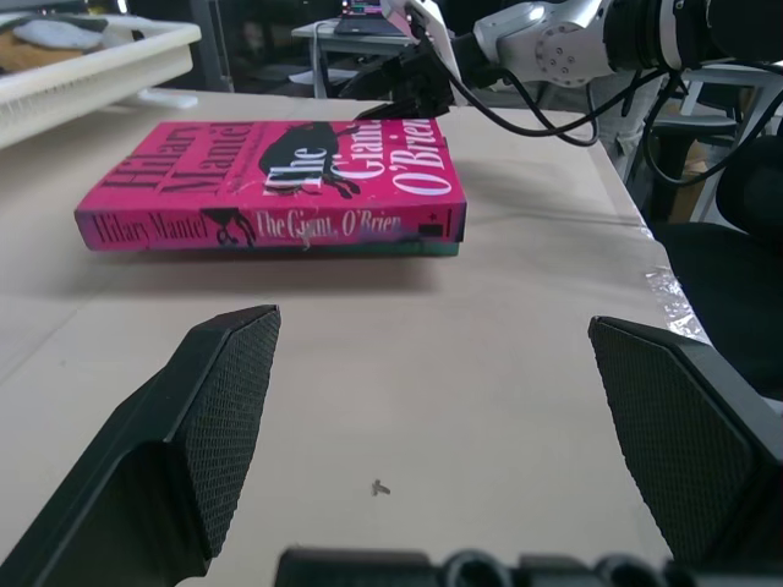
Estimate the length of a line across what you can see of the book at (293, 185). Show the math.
True span ≈ 22.7 cm
Edge pixels: (96, 185), (460, 185)
Apparent span = 460 − 96 = 364 px
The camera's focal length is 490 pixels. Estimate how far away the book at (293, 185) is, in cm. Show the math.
Distance = focal length × true span / apparent span = 490 × 22.7 / 364 = 30.6 cm
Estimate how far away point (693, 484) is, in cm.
6.9
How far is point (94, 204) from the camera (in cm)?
28.1
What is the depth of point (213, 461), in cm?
6.8
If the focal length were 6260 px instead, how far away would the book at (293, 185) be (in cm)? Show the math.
Distance = focal length × true span / apparent span = 6260 × 22.7 / 364 = 390.4 cm
